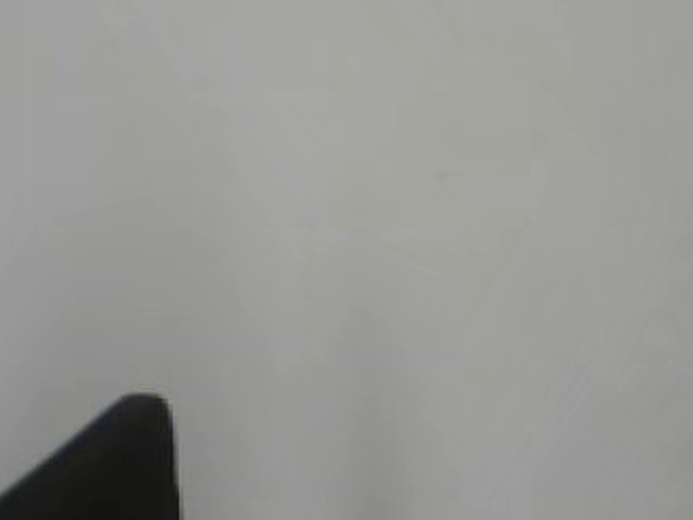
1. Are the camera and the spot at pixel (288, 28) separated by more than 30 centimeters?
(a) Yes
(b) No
(a)
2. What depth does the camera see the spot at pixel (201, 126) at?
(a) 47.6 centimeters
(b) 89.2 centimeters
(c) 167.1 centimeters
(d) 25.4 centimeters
(a)
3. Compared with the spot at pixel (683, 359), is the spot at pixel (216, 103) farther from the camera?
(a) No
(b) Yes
(b)
